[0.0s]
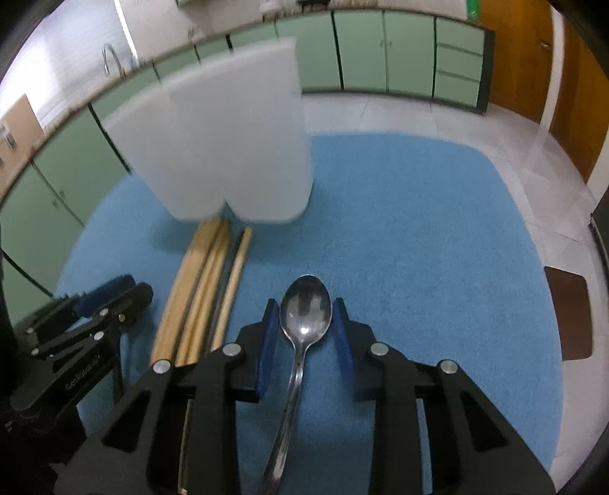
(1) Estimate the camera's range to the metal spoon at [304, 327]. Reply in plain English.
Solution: About 12.4 cm.
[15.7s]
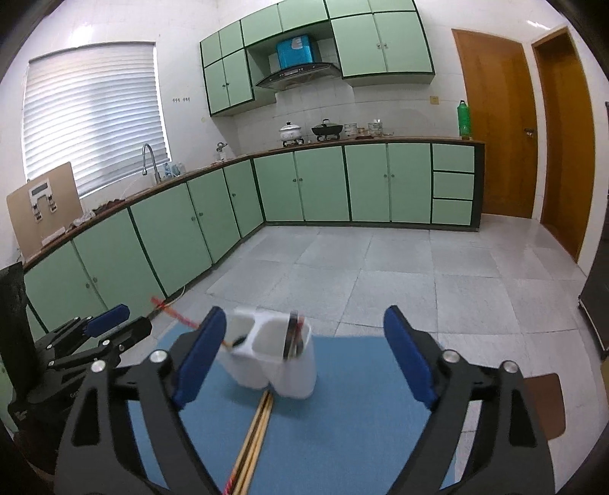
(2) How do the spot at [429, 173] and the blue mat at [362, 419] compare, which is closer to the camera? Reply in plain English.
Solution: Pretty sure it's the blue mat at [362, 419].
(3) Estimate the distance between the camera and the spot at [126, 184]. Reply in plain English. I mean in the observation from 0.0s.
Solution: Estimated at 31.3 cm.
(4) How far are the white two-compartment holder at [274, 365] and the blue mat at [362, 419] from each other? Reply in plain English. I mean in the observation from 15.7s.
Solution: Somewhere around 15.5 cm.
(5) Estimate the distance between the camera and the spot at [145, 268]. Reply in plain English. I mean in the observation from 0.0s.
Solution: It's 19.0 cm away.
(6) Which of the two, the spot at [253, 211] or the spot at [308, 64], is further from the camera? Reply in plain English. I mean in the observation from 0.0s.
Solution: Probably the spot at [308, 64].
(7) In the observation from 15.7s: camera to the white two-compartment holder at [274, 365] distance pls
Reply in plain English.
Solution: Around 26.4 cm.
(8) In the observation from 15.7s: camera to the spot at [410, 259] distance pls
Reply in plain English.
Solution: About 149.1 cm.
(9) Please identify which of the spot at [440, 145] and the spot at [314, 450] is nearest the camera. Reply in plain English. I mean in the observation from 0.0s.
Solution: The spot at [314, 450], it seems.
